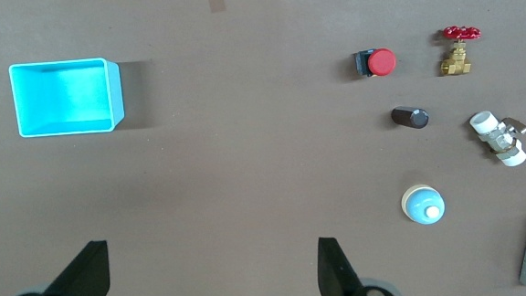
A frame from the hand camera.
Query: Across, is the red button at (382, 59) bigger than 6 centimetres?
Result: No
Query: Tell me how far it is between the light-blue bin at (63, 98) and the red button at (382, 59). (in cm) Number only.
Result: 50.5
Query: The light-blue bin at (63, 98) or the red button at (382, 59), which one's closer?
Result: red button
